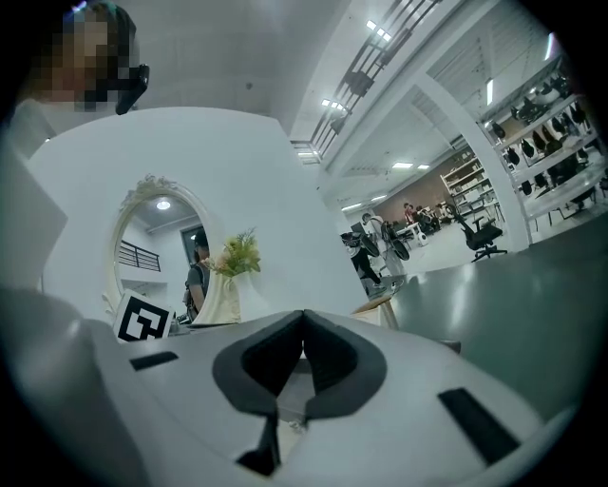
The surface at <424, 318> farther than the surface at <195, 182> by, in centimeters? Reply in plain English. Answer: Behind the surface at <195, 182>, at a greater camera distance, sits the surface at <424, 318>, by 54.7 centimetres.
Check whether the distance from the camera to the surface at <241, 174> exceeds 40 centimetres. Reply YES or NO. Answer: YES
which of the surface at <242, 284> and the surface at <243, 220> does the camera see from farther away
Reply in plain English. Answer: Of the two, the surface at <242, 284> and the surface at <243, 220>, the farther is the surface at <243, 220>.
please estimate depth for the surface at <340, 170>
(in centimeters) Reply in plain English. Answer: The camera sees the surface at <340, 170> at a depth of 280.8 centimetres.
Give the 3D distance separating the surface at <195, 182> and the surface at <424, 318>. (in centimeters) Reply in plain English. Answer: The vector from the surface at <195, 182> to the surface at <424, 318> has a length of 201.3 centimetres.
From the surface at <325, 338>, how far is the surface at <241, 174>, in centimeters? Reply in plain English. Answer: The distance of the surface at <325, 338> from the surface at <241, 174> is about 72.0 centimetres.
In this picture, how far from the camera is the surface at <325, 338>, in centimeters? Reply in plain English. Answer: In this image, the depth of the surface at <325, 338> is roughly 7.8 centimetres.
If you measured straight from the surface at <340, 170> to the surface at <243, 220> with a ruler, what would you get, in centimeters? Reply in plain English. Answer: The 3D distance between the surface at <340, 170> and the surface at <243, 220> comes to 284.9 centimetres.
